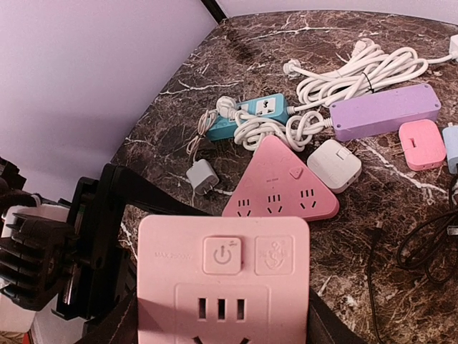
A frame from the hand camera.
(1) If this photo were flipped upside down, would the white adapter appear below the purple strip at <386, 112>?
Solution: No.
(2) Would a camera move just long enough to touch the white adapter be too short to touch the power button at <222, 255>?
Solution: No.
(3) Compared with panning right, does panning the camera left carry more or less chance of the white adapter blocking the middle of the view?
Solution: Less.
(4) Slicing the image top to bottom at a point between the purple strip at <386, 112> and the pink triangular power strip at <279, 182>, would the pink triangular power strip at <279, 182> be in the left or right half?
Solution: Left.
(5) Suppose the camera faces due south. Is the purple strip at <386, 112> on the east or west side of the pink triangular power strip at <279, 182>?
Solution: West.
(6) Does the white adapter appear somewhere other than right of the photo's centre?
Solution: No.
